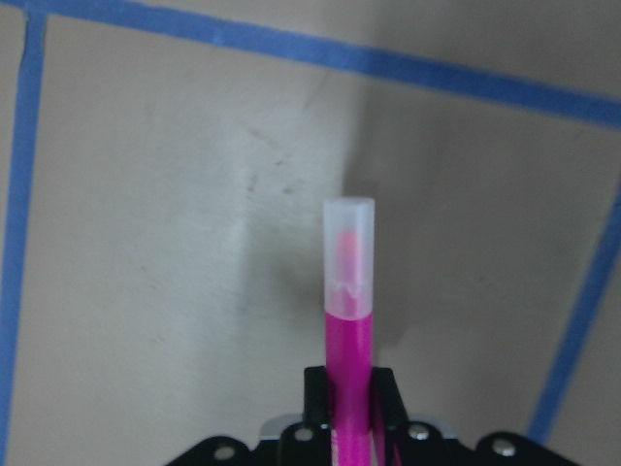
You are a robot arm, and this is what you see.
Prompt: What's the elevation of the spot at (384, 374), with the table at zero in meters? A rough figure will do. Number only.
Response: 0.04

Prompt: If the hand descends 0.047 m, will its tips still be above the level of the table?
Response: Nope

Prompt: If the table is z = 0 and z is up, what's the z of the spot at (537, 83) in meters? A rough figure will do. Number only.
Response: 0.00

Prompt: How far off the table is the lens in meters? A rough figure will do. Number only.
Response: 0.17

